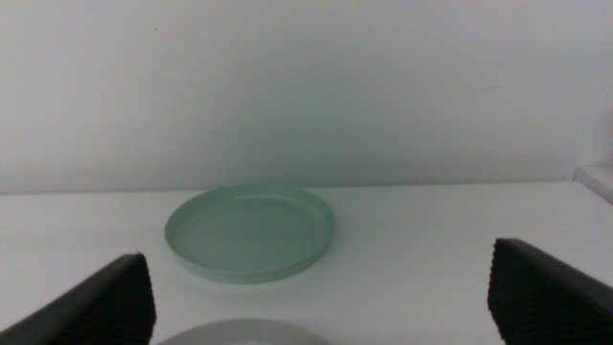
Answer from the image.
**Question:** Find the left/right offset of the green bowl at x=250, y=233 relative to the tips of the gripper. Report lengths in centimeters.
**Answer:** Relative to the jaws, the side-to-side position of the green bowl at x=250, y=233 is 7 centimetres to the left.

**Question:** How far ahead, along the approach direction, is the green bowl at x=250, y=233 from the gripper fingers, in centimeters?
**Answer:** In the pointing direction, the distance still to close between the jaws and the green bowl at x=250, y=233 is 35 centimetres.

